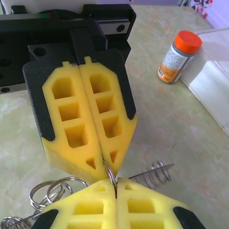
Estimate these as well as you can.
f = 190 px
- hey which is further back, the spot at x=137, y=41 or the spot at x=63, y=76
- the spot at x=137, y=41
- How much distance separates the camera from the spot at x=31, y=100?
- 8.4 cm
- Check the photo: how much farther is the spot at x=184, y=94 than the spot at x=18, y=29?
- 34.4 cm
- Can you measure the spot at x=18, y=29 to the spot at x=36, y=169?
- 23.6 cm
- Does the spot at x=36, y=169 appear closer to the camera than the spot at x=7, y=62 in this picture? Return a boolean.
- false
